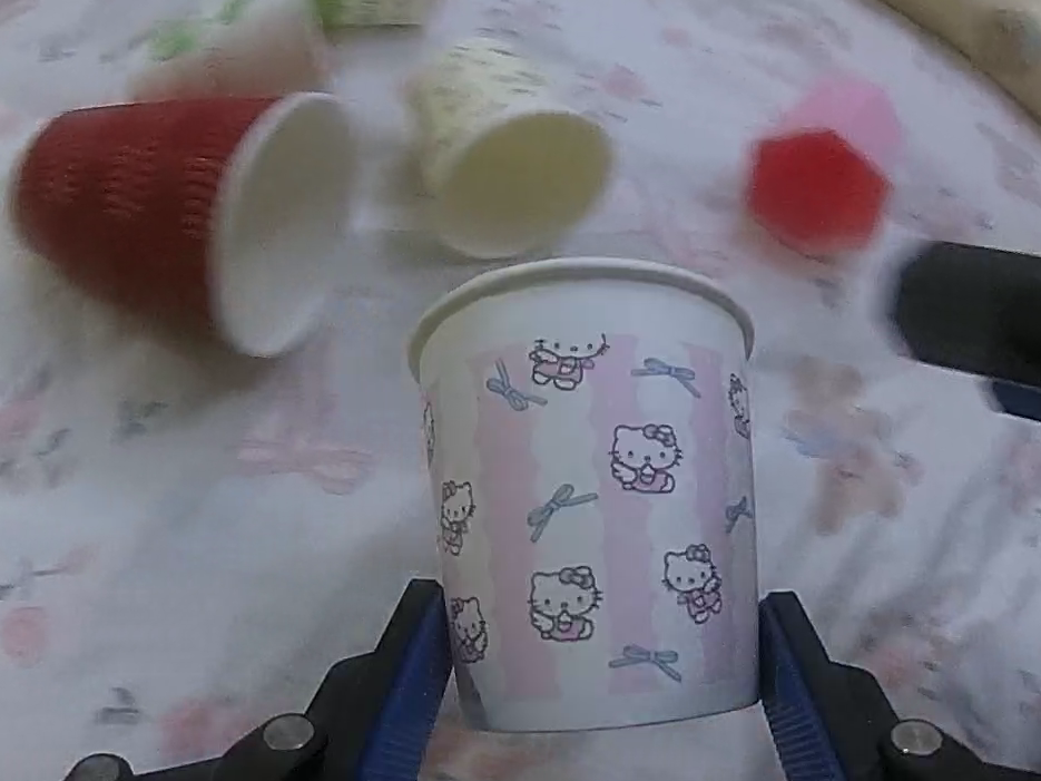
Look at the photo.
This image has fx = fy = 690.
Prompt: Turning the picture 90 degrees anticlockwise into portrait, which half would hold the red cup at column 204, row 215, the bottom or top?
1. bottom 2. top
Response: 1. bottom

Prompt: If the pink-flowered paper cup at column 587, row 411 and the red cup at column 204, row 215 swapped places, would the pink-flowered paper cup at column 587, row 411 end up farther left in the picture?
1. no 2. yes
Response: 2. yes

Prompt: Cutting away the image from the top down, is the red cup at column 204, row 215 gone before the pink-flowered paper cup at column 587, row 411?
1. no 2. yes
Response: 2. yes

